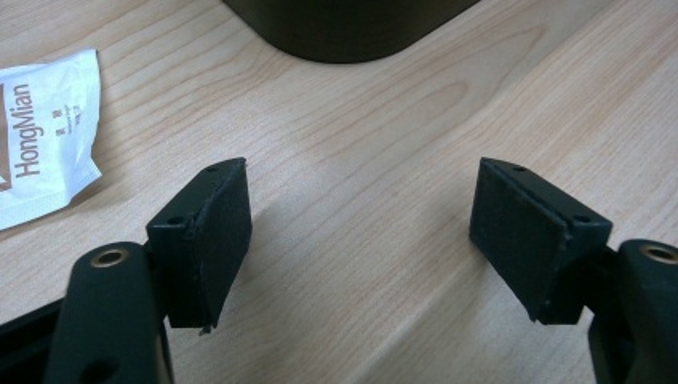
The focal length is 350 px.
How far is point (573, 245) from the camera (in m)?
0.06
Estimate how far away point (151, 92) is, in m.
0.12
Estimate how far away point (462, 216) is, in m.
0.11
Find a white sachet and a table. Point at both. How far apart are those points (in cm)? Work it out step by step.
White sachet: at (43, 133), depth ≈ 11.5 cm
Table: at (360, 127), depth ≈ 12.1 cm
Offset across the image ≈ 10.6 cm
Depth offset = 12.1 - 11.5 = 0.6 cm
Total distance = √(offset across the image² + depth offset²) = √(10.6² + 0.6²) = 10.6 cm
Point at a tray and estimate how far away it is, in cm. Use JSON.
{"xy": [352, 28], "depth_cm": 11.8}
